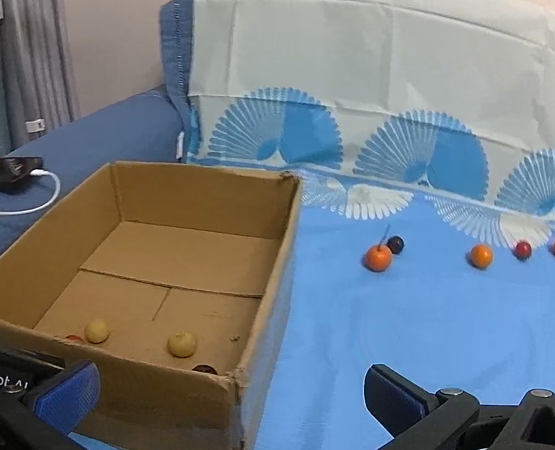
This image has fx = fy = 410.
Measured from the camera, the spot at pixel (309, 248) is 61.8 cm away.
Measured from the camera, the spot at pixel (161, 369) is 25.2 cm away.
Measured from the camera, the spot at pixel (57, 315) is 42.5 cm away.
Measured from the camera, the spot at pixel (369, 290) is 53.7 cm away.
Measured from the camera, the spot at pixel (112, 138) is 62.9 cm away.
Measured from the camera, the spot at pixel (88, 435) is 31.9 cm away.
